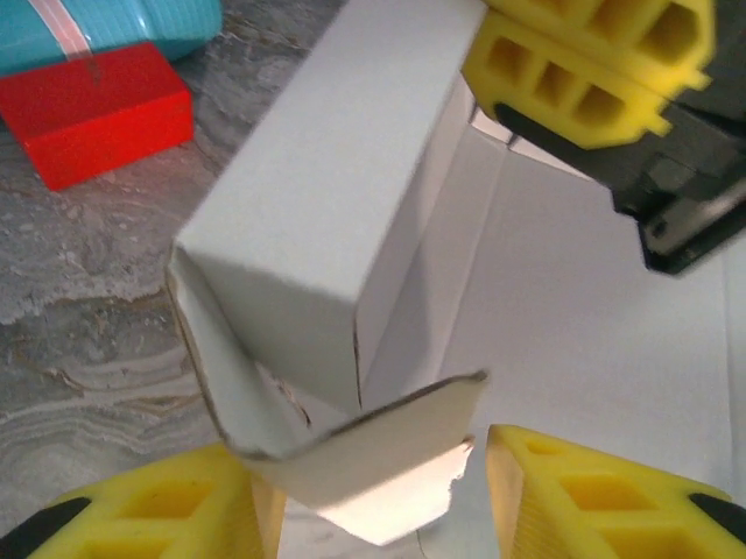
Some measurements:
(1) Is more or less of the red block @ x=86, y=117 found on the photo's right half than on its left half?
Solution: less
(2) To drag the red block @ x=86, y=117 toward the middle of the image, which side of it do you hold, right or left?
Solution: right
